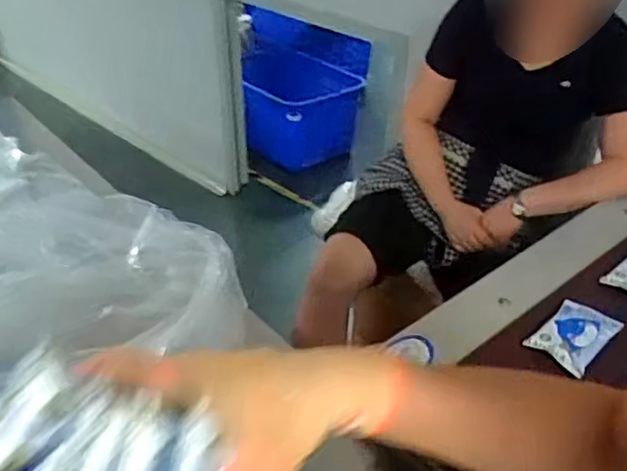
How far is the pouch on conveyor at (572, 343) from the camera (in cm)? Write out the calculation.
Endpoints: (610, 316), (565, 371)
Actual size ≈ 10.1 cm
Apparent size = √((610 − 565)² + (371 − 316)²) = 71 px
Focal length ≈ 600 px
Distance = focal length × actual size ÷ apparent size = 600 × 10.1 ÷ 71 = 85.4 cm
